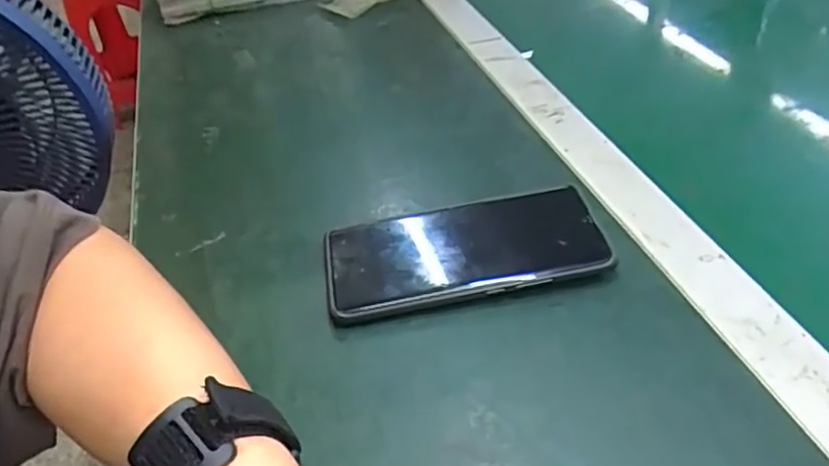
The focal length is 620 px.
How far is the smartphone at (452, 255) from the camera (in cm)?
36.8
